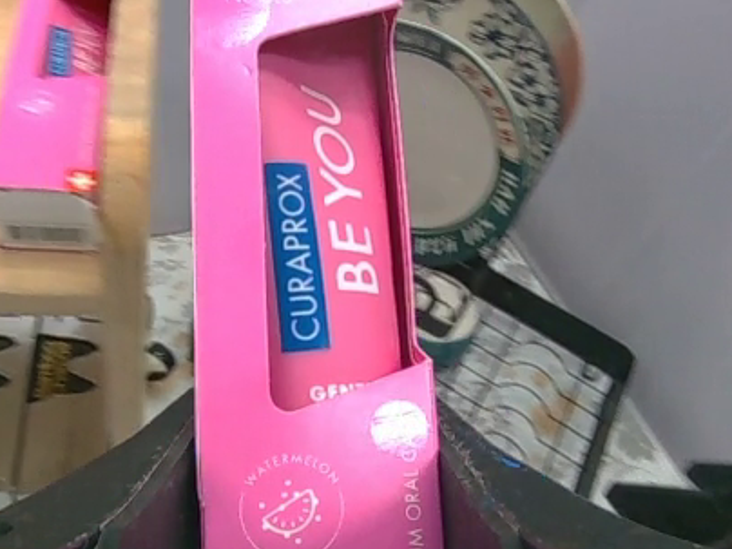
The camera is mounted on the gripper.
Estimate the distance between the camera and pixel (600, 283). [cm] A rough figure will do.
Somewhere near 90 centimetres.
Estimate the distance between the camera and pixel (346, 20). [cm] A rough figure will do.
Somewhere near 13 centimetres.
Estimate the distance between the camera and pixel (140, 511). [cm] A rough figure will do.
Somewhere near 8 centimetres.
